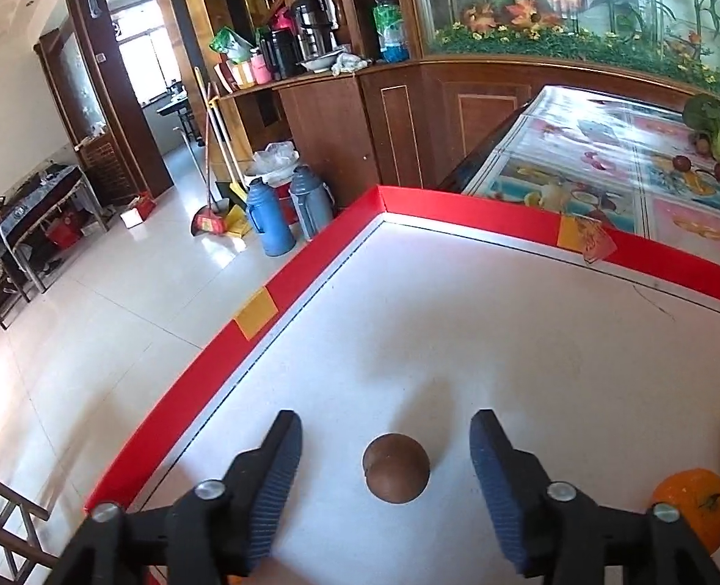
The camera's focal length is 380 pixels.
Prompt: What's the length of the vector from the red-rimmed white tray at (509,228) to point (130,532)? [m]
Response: 0.232m

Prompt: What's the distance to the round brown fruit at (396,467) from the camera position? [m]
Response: 0.112m

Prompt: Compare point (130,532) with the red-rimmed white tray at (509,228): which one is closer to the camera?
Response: point (130,532)

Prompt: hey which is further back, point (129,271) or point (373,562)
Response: point (129,271)

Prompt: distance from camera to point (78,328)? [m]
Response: 1.712m

